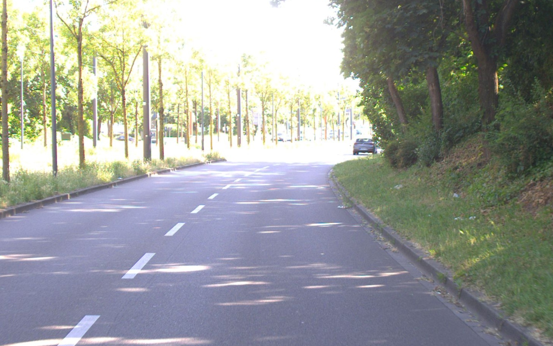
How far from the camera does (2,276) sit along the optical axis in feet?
46.3

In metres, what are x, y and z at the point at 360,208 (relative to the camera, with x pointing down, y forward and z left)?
(0.76, 28.10, -1.80)

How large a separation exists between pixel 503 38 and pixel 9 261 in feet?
41.6

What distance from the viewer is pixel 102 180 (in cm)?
3623

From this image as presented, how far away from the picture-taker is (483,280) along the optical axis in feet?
40.4

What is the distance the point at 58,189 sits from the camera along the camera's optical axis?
29580mm

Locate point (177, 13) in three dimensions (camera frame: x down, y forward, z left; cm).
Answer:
(-605, 5018, 379)

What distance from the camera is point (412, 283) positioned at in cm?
1410

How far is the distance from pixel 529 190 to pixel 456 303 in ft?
23.7

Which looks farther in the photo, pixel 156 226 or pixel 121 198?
pixel 121 198

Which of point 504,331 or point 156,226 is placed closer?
point 504,331

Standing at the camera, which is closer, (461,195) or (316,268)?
(316,268)

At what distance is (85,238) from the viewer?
63.2 feet

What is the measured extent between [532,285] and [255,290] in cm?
355

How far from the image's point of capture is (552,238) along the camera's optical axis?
14299mm

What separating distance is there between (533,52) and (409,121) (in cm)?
1861

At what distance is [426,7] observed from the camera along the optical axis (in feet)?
79.2

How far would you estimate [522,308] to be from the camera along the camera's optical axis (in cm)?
1039

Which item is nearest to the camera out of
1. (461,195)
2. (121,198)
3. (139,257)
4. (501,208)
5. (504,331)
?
(504,331)

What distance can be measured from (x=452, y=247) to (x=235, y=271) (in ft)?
8.57

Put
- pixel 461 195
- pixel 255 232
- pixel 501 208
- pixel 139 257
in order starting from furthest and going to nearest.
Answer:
pixel 461 195 → pixel 255 232 → pixel 501 208 → pixel 139 257

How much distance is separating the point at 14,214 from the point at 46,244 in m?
5.47

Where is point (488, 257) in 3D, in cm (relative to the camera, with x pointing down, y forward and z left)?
(88, 1392, -223)
